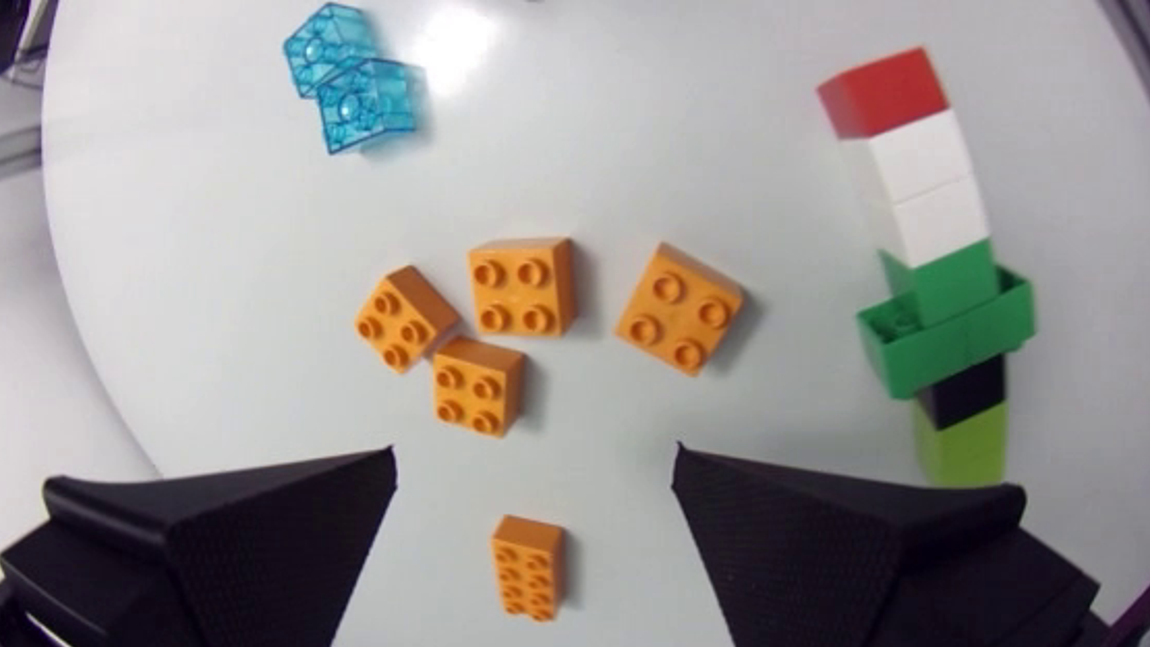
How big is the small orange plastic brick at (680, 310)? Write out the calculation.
Physical size ≈ 3.3 cm
Edge pixels: (657, 355), (705, 265)
Size in the image = sqrt((705 - 657)^2 + (355 - 265)^2) = 102 px
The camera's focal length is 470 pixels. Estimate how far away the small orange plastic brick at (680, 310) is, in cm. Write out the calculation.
Depth = focal length * physical size / size in the image = 470 * 3.3 / 102 = 15.2 cm
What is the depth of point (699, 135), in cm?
13.6
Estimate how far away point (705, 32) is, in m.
0.121
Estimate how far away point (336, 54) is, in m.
0.148
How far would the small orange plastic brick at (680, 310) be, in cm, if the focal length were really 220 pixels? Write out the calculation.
Depth = focal length * physical size / size in the image = 220 * 3.3 / 102 = 7.1 cm
